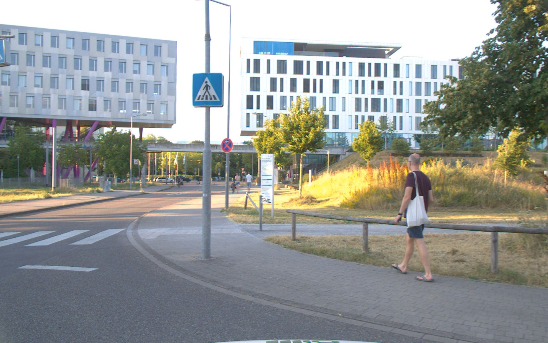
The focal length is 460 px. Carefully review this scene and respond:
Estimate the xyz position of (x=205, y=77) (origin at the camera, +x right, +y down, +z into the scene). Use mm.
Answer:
(-1355, -1623, 8572)

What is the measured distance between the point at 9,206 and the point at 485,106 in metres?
25.1

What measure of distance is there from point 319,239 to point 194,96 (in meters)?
4.61

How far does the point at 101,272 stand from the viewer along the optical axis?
25.2ft

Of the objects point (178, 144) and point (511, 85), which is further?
point (178, 144)

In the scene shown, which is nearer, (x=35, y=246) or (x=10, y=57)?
(x=35, y=246)

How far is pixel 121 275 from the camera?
736 cm

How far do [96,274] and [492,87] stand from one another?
7846 mm

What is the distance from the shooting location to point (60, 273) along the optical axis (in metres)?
7.71

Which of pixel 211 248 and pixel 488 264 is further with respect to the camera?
pixel 211 248

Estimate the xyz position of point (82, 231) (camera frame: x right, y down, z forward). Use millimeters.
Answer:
(-5944, 1803, 13966)

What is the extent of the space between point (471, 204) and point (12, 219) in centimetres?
1929

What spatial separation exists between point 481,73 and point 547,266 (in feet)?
11.7

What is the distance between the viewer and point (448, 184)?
21007 millimetres

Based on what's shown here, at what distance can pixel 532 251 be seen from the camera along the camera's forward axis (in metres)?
8.31

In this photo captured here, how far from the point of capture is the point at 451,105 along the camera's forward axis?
28.3ft

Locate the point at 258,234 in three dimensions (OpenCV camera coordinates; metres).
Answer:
(-0.54, 1.65, 12.20)

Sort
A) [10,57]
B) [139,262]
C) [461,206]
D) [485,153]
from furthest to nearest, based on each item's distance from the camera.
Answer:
[485,153], [461,206], [10,57], [139,262]

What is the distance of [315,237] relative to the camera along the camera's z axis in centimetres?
1118

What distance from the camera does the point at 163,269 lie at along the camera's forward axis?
783 cm

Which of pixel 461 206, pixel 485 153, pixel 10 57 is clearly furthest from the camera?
pixel 485 153

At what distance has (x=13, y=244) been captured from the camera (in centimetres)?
1149

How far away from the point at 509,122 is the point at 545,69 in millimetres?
1108
